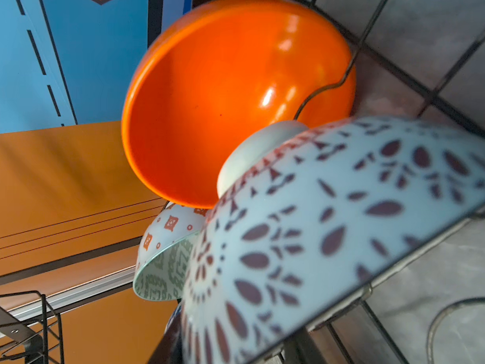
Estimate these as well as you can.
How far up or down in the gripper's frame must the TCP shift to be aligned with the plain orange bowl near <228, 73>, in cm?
up by 7.1
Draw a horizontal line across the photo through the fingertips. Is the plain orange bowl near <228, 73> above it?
yes
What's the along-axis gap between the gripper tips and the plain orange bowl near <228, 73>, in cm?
7.4
